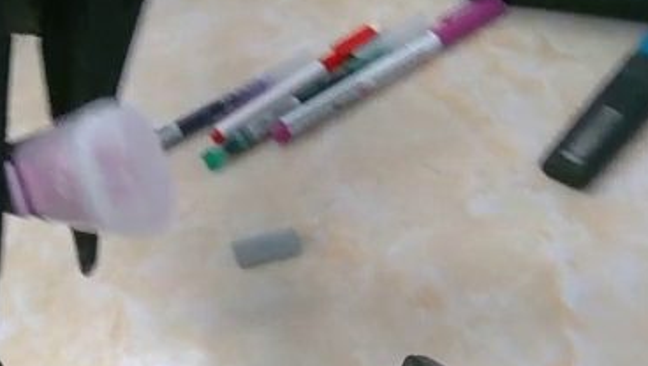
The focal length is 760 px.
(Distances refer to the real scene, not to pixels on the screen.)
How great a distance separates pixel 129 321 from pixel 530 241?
187 millimetres

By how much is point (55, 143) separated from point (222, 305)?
21.1 cm

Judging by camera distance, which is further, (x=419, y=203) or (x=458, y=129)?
(x=458, y=129)

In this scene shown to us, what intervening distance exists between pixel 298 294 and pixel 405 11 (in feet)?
0.620

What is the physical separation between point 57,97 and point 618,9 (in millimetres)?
305

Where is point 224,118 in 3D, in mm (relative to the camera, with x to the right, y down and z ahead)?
(-56, -35, 423)

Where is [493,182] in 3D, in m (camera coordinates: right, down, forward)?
(0.077, 0.001, 0.370)

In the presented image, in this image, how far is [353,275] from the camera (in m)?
0.350

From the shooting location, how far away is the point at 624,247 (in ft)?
1.110

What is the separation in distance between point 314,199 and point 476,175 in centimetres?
7.7

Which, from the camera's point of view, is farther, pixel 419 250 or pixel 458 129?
pixel 458 129

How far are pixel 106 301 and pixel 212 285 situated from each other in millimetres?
54

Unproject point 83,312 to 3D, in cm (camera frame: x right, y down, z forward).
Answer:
(-11.9, 6.3, 36.1)

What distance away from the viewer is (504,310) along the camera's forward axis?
328mm

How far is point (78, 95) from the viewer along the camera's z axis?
19.1cm

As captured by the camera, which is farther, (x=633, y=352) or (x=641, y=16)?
(x=641, y=16)

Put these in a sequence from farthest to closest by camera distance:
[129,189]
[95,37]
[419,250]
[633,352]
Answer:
[419,250] > [633,352] > [95,37] > [129,189]

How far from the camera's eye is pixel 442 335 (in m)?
0.325

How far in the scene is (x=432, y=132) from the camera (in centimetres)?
39.5

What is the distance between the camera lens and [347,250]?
14.11 inches

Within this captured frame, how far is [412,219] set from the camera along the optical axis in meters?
0.364

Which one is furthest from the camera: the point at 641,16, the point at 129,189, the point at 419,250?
the point at 641,16

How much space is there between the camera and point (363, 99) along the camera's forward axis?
1.366 ft
